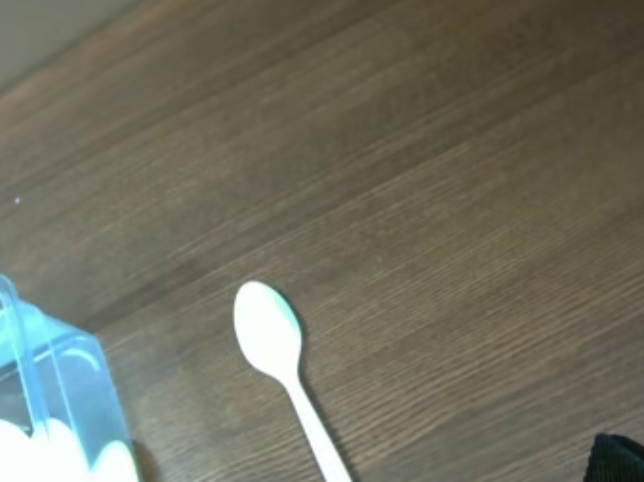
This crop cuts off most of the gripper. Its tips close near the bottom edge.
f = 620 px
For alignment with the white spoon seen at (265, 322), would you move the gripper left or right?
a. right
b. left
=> b. left
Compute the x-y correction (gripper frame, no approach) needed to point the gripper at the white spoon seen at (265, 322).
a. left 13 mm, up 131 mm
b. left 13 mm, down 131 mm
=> b. left 13 mm, down 131 mm
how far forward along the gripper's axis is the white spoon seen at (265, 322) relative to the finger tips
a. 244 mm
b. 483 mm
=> a. 244 mm
